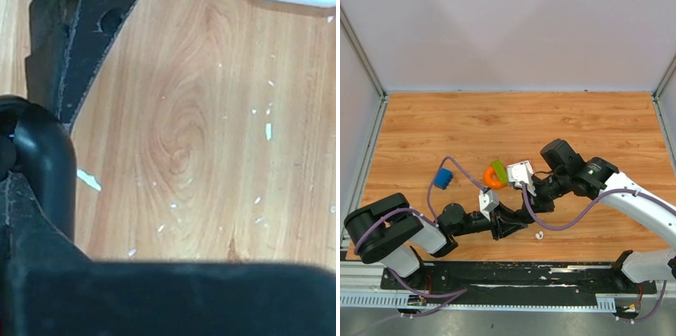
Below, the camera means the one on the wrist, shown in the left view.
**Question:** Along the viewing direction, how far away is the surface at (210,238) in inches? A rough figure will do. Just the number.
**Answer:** 13

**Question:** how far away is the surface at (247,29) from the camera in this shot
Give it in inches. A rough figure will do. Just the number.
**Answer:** 13

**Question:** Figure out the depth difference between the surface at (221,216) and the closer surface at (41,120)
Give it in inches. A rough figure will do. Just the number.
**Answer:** 7

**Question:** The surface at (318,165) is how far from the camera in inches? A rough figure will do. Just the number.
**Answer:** 13

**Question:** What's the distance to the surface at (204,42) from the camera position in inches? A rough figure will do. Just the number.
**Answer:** 13

